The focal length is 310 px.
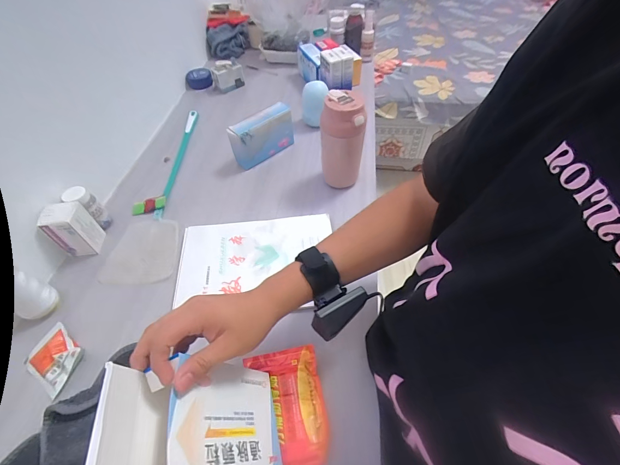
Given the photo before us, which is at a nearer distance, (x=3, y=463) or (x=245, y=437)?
(x=245, y=437)

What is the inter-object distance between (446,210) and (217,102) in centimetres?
77.7

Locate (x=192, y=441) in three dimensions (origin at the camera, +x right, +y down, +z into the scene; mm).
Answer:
(-102, 181, 267)

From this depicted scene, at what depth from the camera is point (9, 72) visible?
1.367m

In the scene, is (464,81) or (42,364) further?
(464,81)

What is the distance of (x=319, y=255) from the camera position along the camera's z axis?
35.2 centimetres

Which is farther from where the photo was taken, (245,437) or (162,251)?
(162,251)

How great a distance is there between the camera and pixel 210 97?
0.857 m

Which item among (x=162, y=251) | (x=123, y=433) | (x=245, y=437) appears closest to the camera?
(x=123, y=433)

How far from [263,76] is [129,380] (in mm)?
880

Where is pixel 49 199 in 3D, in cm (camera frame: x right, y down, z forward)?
(-158.7, -20.2, 188.4)

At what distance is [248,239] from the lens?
542 mm

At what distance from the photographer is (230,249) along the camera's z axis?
530mm

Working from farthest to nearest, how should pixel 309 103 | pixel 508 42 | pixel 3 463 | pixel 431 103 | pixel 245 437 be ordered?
pixel 508 42, pixel 431 103, pixel 309 103, pixel 3 463, pixel 245 437

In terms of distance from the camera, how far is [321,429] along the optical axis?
1.216ft

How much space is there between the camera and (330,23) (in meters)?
0.901

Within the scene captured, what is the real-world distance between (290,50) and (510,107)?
0.851m

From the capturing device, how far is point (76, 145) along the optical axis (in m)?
1.705

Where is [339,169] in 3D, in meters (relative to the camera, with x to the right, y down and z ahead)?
(0.056, -0.119, 0.585)

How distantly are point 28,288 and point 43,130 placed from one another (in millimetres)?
1619

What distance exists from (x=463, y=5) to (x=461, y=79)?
3.611 ft

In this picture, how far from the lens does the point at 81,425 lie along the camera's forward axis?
14.20 inches

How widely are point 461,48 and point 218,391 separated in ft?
6.772
